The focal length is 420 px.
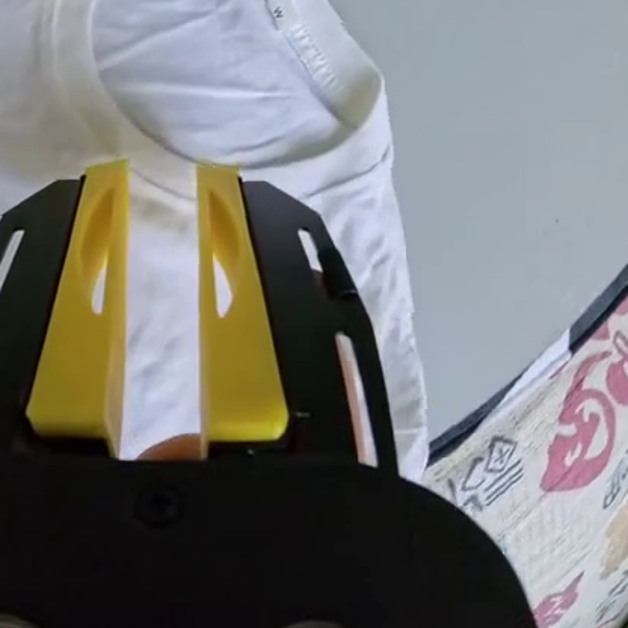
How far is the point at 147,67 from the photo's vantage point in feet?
0.593

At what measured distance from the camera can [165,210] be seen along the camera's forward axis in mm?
195

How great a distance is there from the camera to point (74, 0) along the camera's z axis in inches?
6.19

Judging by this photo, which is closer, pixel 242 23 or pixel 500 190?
pixel 242 23

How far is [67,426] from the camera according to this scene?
5.8 centimetres

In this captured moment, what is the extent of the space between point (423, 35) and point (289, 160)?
14.3 centimetres

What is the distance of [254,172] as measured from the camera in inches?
8.15

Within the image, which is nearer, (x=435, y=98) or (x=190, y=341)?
(x=190, y=341)

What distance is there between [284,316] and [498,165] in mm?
259

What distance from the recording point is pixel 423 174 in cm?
25.4

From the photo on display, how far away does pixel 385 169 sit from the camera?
0.225 m

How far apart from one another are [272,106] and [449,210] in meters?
0.129

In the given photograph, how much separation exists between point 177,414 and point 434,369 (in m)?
0.154

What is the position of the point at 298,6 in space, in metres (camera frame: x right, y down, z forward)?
(0.002, -0.169, 0.200)

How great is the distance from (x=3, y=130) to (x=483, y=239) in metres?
0.296

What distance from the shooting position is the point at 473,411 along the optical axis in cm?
29.5

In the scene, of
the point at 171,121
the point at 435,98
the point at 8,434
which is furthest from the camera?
the point at 435,98

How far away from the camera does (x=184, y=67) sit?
0.188 m

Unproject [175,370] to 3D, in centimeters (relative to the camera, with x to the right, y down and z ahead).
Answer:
(-6.7, 3.0, 21.0)

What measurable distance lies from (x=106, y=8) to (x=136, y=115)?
68mm

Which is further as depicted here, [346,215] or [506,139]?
[506,139]

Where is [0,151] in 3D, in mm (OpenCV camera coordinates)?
(-154, -74, 158)

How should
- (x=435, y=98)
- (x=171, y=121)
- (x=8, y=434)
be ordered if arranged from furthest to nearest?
1. (x=435, y=98)
2. (x=171, y=121)
3. (x=8, y=434)
